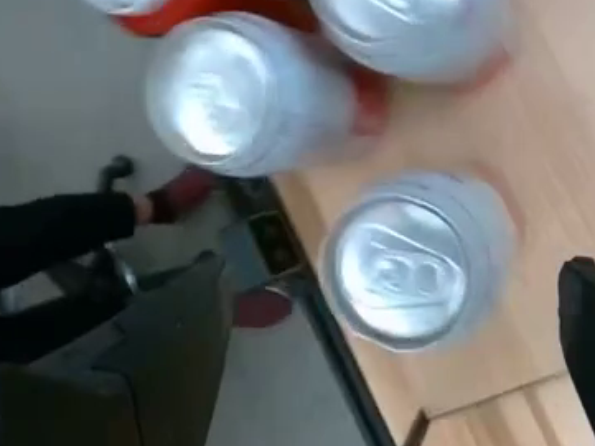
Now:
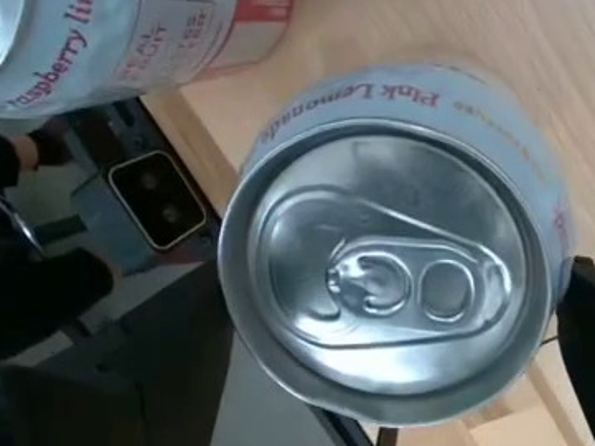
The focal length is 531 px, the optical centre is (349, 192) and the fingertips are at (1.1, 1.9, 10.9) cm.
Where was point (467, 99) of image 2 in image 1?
[456, 194]
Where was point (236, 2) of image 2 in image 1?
[352, 126]
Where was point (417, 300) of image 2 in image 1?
[414, 283]
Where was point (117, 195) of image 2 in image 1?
[251, 236]
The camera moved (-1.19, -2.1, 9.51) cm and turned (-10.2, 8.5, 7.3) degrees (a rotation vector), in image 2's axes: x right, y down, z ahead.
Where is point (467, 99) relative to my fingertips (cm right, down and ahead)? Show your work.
In image 1: (456, 194)
Lens distortion: small
Corrected for the turn = (456, 194) rotated by (10.2, -8.5, -7.3) degrees = (370, 91)
Parallax in x = 370 - 467 = -97 px
Pixels from centre = 370 - 349 = 21 px
Depth = (focal length × move right - pixels from centre × move ahead) / parallax = (531 × (-1.19) - 21 × 9.51) / (-97) = (-631.89 - 199.71) / (-97) = -831.6 / (-97) = 8.6 cm
Right of the camera = (x - centre x) × depth / focal length = (467 - 349) × 8.6 / 531 = 1.9 cm
Down from the camera = (y - centre y) × depth / focal length = (99 - 192) × 8.6 / 531 = -1.5 cm
From the fingertips = (right, down, depth) - fingertips = (1.9, -1.5, 8.6) - (1.1, 1.9, 10.9) = (0.8, -3.4, -2.3) cm
Between the fingers? no
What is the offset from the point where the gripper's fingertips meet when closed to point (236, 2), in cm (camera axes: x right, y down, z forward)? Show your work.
In image 1: (352, 126)
Lens distortion: small
Corrected for the turn = (352, 126) rotated by (10.2, -8.5, -7.3) degrees = (256, 31)
Parallax in y = 31 - 2 = 29 px
Pixels from centre = 31 - 192 = -161 px
Depth = (focal length × move down - pixels from centre × move ahead) / parallax = (531 × (-2.1) - (-161) × 9.51) / 29 = (-1115.1 - (-1531.11)) / 29 = 416.01 / 29 = 14.3 cm
Right of the camera = (x - centre x) × depth / focal length = (236 - 349) × 14.3 / 531 = -3.0 cm
Down from the camera = (y - centre y) × depth / focal length = (2 - 192) × 14.3 / 531 = -5.1 cm
From the fingertips = (right, down, depth) - fingertips = (-3.0, -5.1, 14.3) - (1.1, 1.9, 10.9) = (-4.1, -7.0, 3.4) cm
Between the fingers? no
